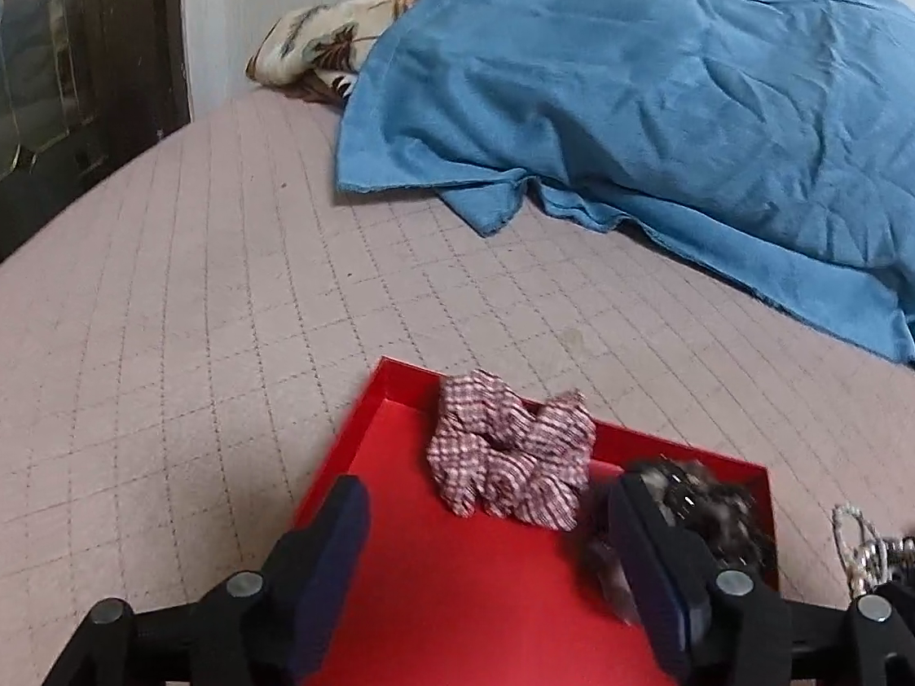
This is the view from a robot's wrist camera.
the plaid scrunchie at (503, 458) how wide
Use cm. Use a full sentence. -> The width across the plaid scrunchie at (503, 458) works out to 8.1 cm.
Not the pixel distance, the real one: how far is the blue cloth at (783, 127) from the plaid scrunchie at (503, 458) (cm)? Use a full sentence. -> The actual distance between the blue cloth at (783, 127) and the plaid scrunchie at (503, 458) is close to 42.6 cm.
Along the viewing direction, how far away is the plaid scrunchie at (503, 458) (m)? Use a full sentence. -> From the viewpoint of this photo, the plaid scrunchie at (503, 458) is 0.239 m away.
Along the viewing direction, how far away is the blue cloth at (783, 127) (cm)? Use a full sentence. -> The depth of the blue cloth at (783, 127) is 39.8 cm.
